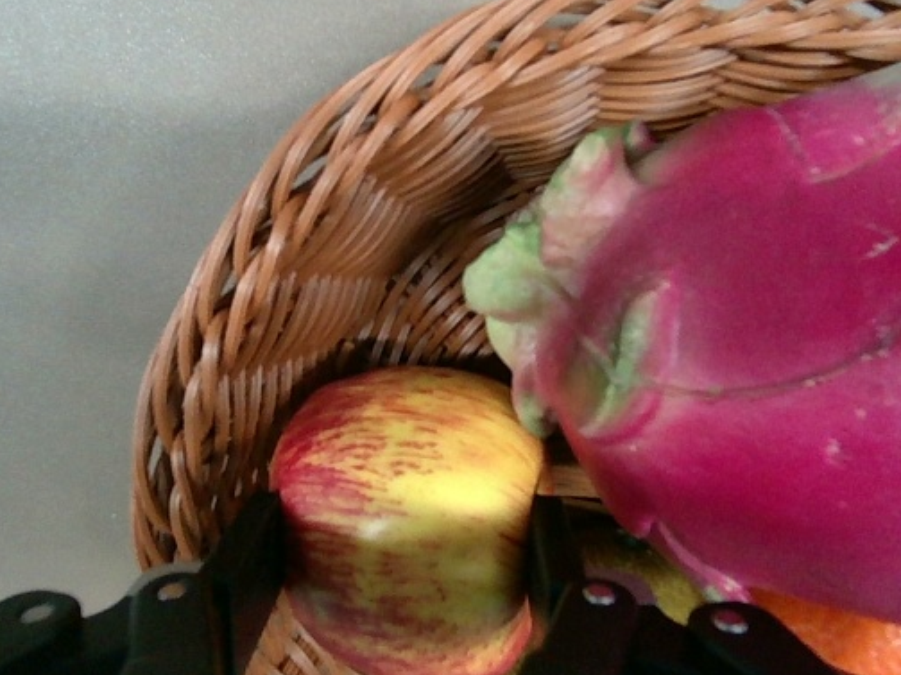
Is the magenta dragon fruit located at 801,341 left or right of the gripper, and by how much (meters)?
Right 0.062 m.
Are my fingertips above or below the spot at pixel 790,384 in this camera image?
Below.
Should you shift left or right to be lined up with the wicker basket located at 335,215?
Left.
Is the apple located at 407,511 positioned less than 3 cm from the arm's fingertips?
No.
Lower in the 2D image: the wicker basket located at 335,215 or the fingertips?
The fingertips.
